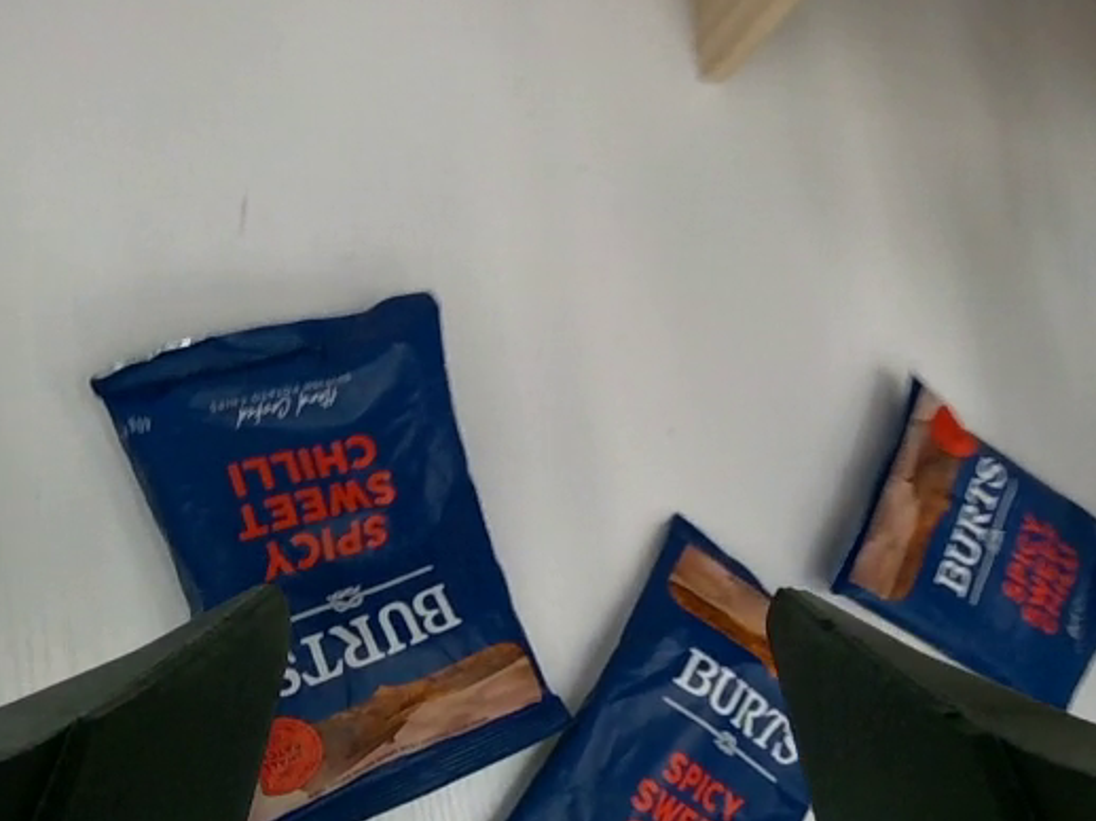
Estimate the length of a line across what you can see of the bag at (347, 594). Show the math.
Actual size ≈ 19.2 cm
Opposite edges: (259, 329), (414, 796)
Apparent size = sqrt((414 - 259)^2 + (796 - 329)^2) = 492 px
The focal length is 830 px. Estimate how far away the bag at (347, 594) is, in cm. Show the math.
Depth = focal length * actual size / apparent size = 830 * 19.2 / 492 = 32.4 cm
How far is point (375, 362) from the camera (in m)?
0.328
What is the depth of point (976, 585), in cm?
43.8
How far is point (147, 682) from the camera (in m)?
0.099
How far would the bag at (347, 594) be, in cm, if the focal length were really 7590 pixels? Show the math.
Depth = focal length * actual size / apparent size = 7590 * 19.2 / 492 = 296.2 cm
